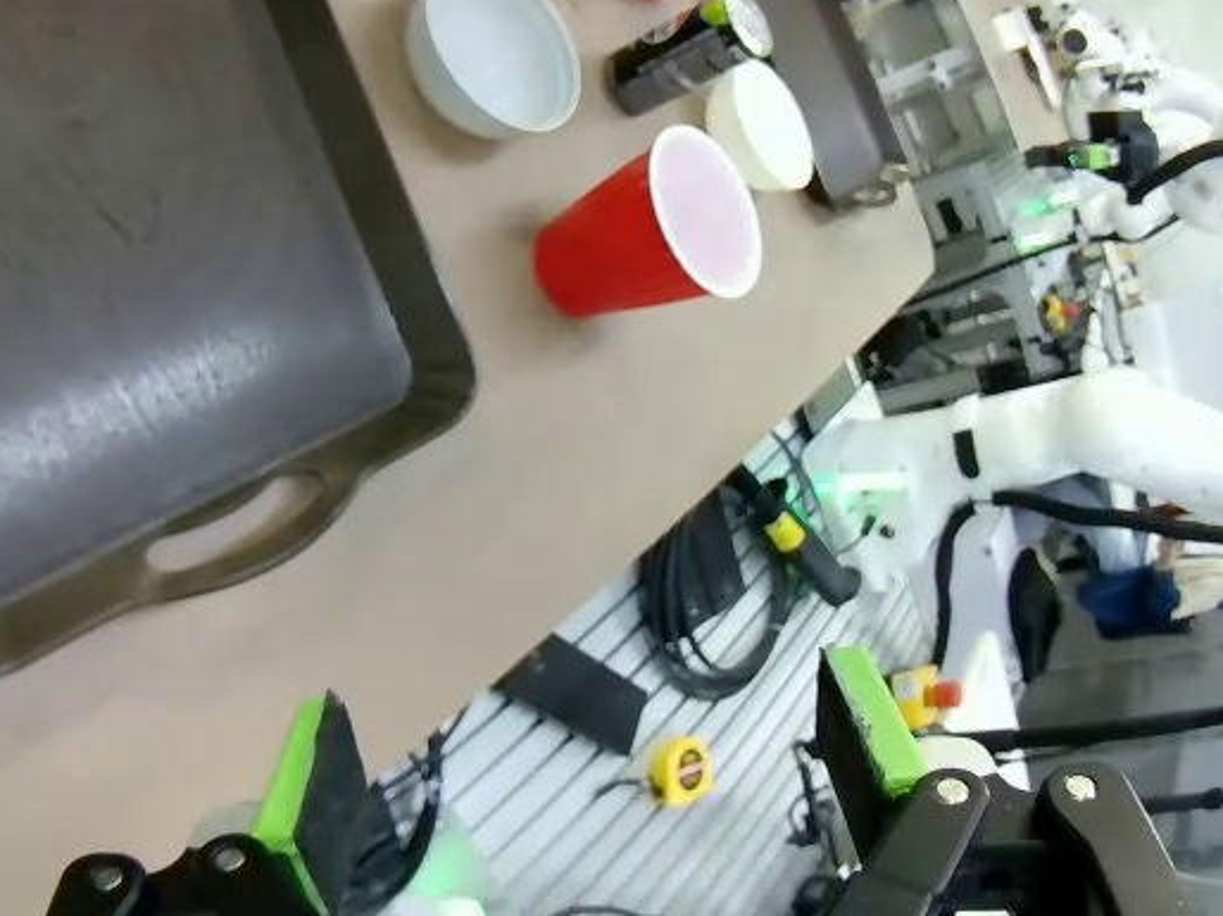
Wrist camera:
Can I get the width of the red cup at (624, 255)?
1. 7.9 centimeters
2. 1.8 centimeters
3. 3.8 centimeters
1
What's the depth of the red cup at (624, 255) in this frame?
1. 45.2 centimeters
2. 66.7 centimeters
1
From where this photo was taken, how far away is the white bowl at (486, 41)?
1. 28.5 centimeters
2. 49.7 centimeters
2
